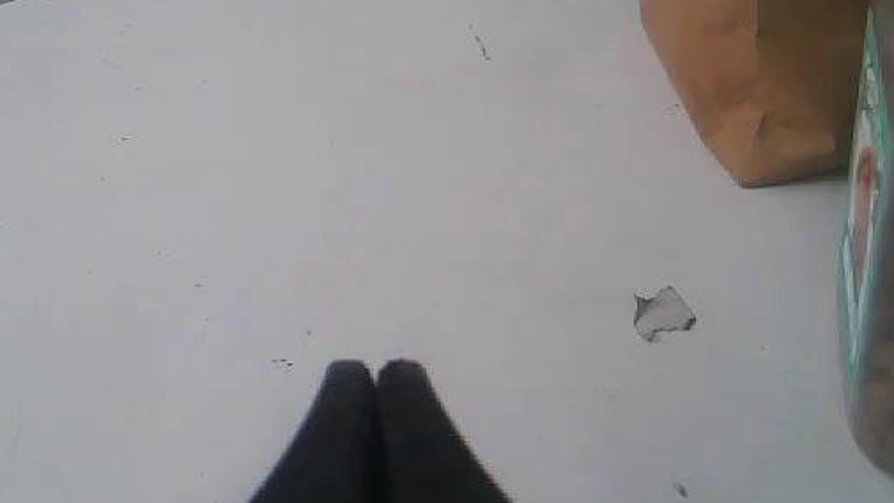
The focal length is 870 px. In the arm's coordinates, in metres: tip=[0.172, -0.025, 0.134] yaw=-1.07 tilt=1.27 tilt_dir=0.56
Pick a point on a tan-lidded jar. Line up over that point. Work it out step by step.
Tan-lidded jar: at (887, 248)
Going straight down, the gripper lands: below the image
Offset right in the image: about 0.108 m
Offset up in the image: about 0.072 m
Image right, in the arm's axes = (cos(yaw), sin(yaw)) = (cos(-1.07), sin(-1.07)) = (0.480, -0.877)
Image up, in the arm's axes = (-sin(yaw), cos(yaw)) = (0.877, 0.480)
Move = offset right * image right + offset up * image up = 0.108 * (0.480, -0.877) + 0.072 * (0.877, 0.480) = (0.115, -0.060) m
New position = tip + move = (0.172, -0.025) + (0.115, -0.060) = (0.287, -0.085) m
Distance to move = sqrt(0.115^2 + (-0.060)^2) = 0.130 m
Lined up already (within 0.02 m)? 0.130 >= 0.02, so no
